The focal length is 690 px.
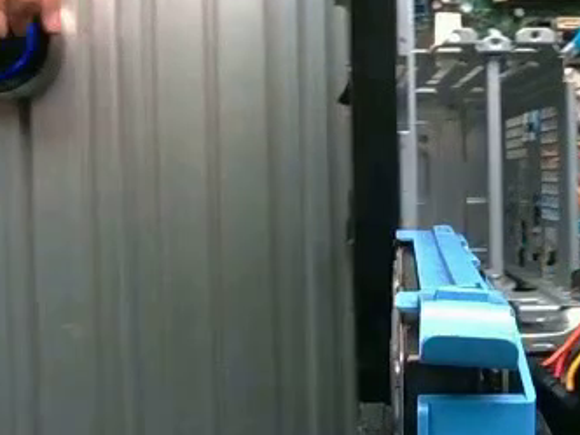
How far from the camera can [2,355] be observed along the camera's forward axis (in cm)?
47.7

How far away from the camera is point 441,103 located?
443mm

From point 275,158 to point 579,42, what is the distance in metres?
0.20

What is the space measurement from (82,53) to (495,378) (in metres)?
0.41

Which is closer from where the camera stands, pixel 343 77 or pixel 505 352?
pixel 505 352

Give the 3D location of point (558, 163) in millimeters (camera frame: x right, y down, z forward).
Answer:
(128, -25, 316)

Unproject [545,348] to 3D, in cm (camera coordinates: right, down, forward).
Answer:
(10.8, 5.6, 28.3)

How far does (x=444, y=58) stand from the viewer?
0.32 metres

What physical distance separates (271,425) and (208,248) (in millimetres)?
123

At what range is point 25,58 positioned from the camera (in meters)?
0.44

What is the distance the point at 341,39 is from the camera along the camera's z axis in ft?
1.48

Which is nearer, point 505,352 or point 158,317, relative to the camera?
point 505,352

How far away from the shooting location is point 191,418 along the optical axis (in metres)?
0.47

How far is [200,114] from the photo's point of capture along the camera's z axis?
18.12 inches

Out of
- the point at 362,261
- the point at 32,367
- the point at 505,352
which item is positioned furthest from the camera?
the point at 32,367

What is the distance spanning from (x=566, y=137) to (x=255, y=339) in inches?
9.91

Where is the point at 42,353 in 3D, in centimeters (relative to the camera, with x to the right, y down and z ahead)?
(-15.6, 8.6, 47.6)

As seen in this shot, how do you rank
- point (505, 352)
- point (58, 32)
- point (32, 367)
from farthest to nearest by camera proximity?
point (32, 367)
point (58, 32)
point (505, 352)

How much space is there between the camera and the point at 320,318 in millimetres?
463

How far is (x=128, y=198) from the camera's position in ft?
1.53

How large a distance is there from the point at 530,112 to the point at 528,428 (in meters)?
0.29

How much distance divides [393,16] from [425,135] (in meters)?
0.18

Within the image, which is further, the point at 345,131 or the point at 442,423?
the point at 345,131
